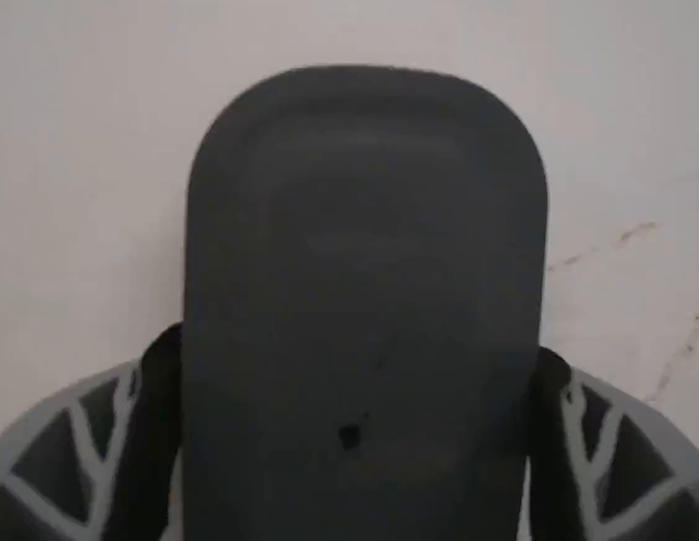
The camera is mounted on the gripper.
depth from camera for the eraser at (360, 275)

94 millimeters

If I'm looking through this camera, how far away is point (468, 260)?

96 millimeters

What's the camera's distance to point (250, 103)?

87 millimeters

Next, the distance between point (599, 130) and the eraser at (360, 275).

55 millimeters

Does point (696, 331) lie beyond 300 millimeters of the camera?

no

